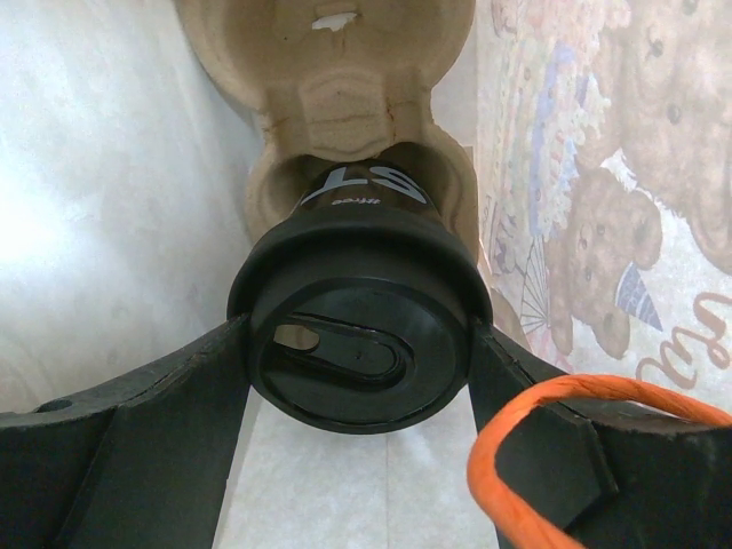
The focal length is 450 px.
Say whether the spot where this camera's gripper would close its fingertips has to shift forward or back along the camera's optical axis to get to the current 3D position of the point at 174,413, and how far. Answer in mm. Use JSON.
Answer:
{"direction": "back", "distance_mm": 59}

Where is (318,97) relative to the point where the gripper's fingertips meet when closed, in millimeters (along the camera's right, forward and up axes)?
(-17, 31, 88)

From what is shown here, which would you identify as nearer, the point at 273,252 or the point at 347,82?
the point at 273,252

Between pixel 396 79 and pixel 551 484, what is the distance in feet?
0.483

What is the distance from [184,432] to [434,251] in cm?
7.8

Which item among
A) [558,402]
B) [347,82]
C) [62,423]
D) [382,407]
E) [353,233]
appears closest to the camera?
[62,423]

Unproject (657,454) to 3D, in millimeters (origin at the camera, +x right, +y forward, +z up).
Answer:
(31, 48, -20)

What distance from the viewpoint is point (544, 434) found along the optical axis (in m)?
0.079

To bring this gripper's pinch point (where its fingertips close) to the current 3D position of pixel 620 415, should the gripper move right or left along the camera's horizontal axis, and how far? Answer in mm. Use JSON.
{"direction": "right", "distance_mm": 44}

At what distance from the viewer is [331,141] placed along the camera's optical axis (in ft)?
0.612

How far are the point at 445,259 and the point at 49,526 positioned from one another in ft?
0.336

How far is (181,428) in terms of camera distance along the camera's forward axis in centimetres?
9.4

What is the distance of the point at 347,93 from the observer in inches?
6.96

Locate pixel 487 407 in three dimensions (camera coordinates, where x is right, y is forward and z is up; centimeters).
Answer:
(3.0, 11.8, -3.6)

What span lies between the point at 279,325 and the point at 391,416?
0.053 metres

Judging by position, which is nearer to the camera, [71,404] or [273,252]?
[71,404]

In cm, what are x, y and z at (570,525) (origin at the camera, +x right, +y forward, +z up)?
(3.2, 7.2, -4.1)

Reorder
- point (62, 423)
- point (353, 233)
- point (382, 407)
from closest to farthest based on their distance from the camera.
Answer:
point (62, 423) < point (353, 233) < point (382, 407)

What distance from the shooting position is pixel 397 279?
0.120 metres

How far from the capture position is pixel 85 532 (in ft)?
0.221

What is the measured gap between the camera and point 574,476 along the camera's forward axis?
67 millimetres

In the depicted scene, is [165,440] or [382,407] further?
[382,407]

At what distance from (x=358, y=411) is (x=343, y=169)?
0.095 metres

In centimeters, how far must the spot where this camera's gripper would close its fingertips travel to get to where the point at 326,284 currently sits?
3.4

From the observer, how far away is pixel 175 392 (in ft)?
0.298

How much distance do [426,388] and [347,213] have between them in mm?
61

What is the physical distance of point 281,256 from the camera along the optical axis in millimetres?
132
